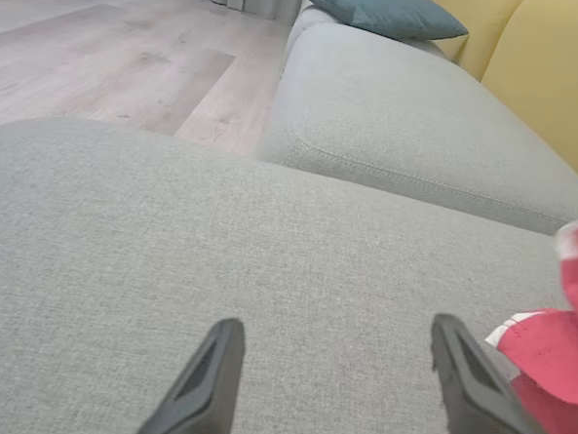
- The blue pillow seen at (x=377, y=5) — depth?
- roughly 165.1cm
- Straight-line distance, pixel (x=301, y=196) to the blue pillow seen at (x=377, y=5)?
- roughly 144.6cm
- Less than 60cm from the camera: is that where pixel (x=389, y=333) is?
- yes
